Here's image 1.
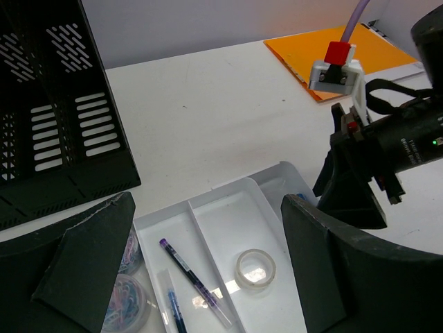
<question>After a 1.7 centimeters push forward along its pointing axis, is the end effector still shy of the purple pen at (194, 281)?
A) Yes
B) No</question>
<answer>A) Yes</answer>
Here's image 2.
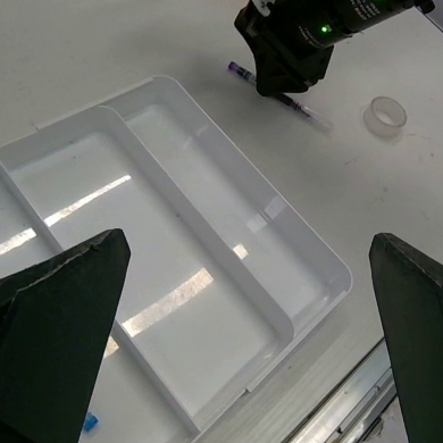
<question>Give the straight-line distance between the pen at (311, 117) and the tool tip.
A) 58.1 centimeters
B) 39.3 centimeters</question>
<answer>B) 39.3 centimeters</answer>
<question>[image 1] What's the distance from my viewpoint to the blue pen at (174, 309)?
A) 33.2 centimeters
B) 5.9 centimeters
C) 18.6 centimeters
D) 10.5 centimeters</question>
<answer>A) 33.2 centimeters</answer>
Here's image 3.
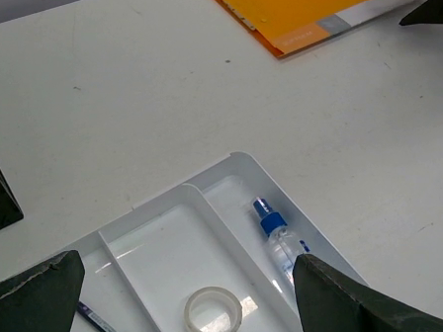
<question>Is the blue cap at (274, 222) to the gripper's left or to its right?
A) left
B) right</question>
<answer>B) right</answer>
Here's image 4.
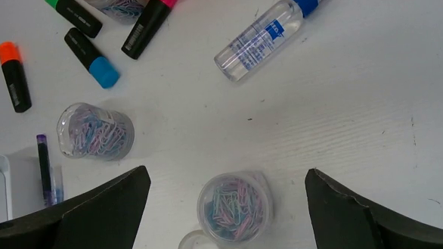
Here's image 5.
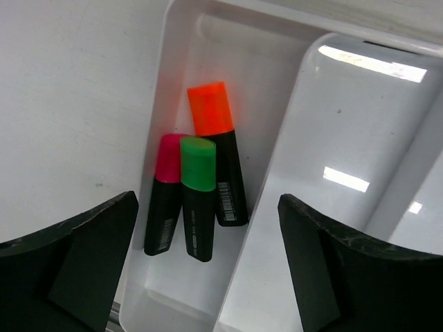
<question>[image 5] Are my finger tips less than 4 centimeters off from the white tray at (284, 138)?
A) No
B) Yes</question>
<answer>A) No</answer>
